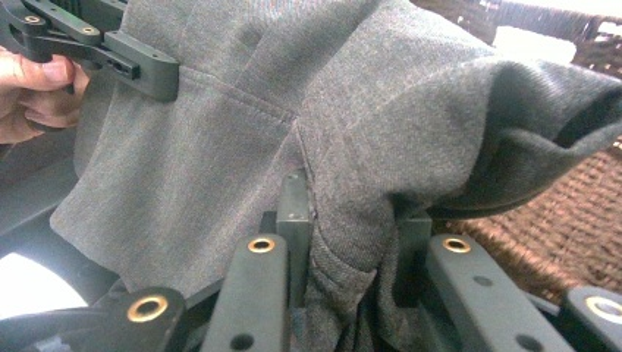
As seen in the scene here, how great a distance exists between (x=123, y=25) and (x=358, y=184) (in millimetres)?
173

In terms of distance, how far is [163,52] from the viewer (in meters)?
0.17

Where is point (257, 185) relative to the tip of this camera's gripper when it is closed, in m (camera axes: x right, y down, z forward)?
(-0.030, -0.003, 0.017)

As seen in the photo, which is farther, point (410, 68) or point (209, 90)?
point (209, 90)

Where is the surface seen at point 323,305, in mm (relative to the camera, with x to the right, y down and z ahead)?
(3, 32, 78)

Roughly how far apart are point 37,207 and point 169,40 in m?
0.33

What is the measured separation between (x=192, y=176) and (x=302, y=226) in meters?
0.10

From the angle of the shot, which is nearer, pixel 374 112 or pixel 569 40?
pixel 374 112

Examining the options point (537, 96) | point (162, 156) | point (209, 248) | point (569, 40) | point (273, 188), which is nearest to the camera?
point (537, 96)

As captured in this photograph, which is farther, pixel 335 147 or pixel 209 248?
pixel 209 248

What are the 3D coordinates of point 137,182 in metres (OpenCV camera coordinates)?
(-0.093, 0.004, 0.170)

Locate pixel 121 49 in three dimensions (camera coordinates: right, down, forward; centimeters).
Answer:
(-9.4, -6.3, 15.6)

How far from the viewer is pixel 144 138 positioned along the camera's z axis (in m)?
0.17

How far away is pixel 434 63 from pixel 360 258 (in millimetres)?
48

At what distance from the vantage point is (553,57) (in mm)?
317

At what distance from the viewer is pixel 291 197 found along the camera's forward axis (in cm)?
8.3

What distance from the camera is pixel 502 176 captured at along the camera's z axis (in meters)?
0.08

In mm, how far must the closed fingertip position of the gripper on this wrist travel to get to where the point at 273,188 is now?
22

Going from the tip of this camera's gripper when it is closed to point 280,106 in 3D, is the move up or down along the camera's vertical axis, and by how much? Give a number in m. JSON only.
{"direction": "up", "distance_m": 0.033}

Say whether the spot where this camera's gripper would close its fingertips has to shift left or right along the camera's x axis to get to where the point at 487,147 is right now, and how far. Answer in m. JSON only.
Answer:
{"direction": "right", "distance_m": 0.033}

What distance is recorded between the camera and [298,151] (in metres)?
0.10

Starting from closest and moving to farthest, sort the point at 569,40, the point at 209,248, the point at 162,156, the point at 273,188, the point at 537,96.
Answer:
the point at 537,96
the point at 273,188
the point at 209,248
the point at 162,156
the point at 569,40

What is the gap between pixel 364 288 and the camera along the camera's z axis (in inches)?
2.97

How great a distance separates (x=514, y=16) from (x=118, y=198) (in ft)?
1.28

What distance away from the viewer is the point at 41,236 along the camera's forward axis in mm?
374

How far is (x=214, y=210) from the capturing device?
0.470ft
